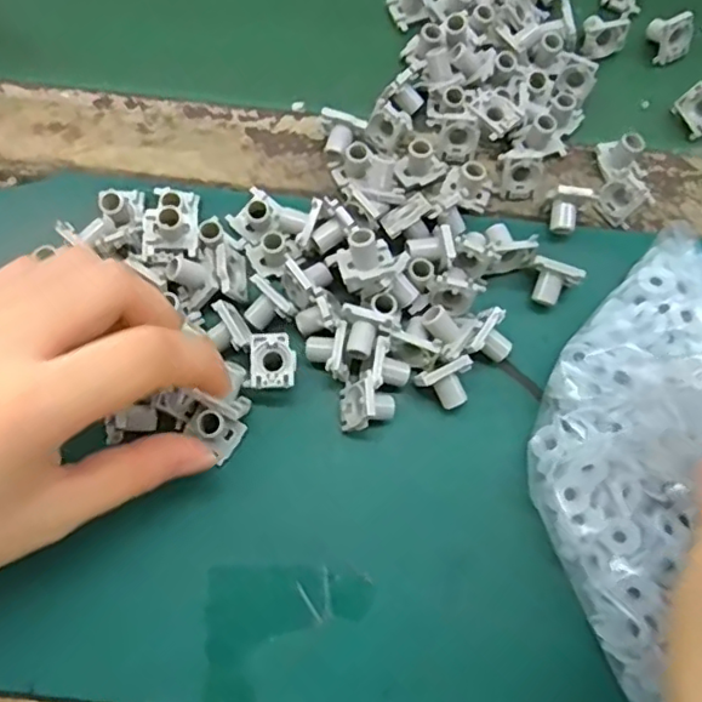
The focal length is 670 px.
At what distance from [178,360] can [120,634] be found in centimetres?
11.0

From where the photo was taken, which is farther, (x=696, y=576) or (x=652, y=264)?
(x=652, y=264)

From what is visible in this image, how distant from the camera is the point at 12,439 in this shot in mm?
179

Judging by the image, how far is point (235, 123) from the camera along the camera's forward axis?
11.88 inches

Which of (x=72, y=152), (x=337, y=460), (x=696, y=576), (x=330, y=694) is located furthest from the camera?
(x=72, y=152)

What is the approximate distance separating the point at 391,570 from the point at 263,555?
4.7cm

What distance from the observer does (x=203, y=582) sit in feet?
0.808

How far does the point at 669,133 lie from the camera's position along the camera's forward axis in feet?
1.082

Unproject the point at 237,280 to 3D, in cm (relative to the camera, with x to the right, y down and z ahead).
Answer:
(-4.6, -2.9, 27.2)

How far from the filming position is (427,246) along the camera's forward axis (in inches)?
10.78

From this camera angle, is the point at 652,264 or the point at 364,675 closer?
the point at 364,675

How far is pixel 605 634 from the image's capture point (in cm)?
24.0

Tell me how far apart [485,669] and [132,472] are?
0.142m

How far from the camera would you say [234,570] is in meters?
0.248

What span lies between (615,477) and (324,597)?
11.5cm

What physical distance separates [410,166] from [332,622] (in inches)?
7.37

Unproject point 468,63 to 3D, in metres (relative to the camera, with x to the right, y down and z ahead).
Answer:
(0.054, -0.133, 0.310)

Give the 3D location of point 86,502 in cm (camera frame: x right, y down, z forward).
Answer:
(-8.4, 4.8, 21.2)

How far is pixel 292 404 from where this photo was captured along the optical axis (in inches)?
10.50

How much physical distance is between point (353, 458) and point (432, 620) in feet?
0.211

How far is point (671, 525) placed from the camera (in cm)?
24.8

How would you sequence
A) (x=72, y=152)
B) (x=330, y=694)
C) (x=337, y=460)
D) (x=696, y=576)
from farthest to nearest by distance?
1. (x=72, y=152)
2. (x=337, y=460)
3. (x=330, y=694)
4. (x=696, y=576)
